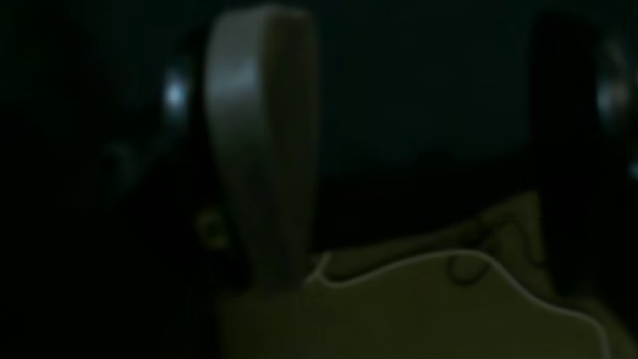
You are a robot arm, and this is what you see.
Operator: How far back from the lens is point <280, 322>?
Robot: 89.4 centimeters
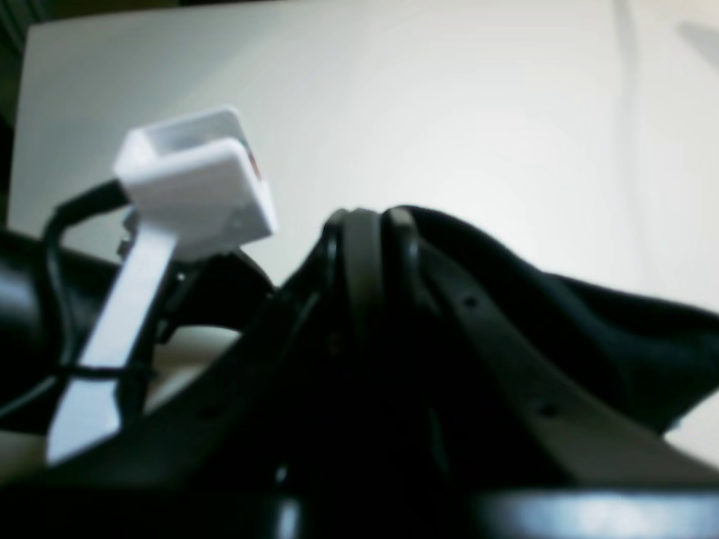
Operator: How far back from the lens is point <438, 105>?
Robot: 36.3 centimeters
